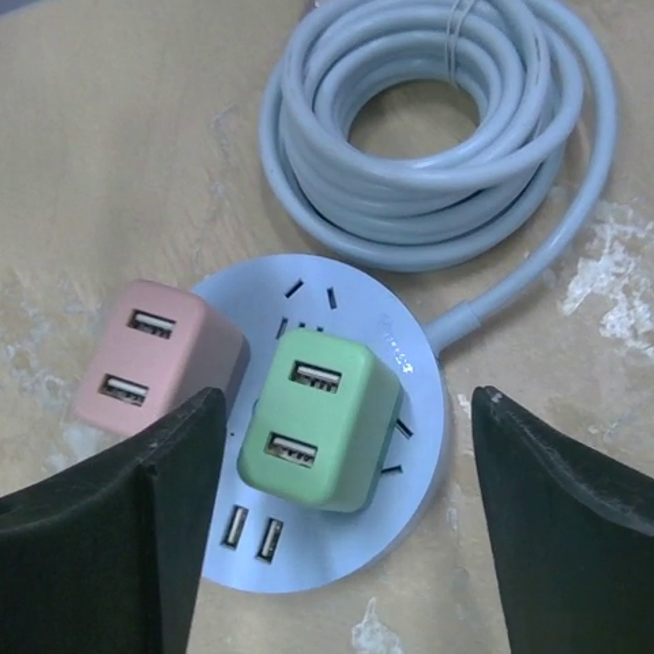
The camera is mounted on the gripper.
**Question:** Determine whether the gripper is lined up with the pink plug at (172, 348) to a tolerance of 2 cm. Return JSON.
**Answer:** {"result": false}

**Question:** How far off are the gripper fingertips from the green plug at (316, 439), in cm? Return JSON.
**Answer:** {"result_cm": 2}

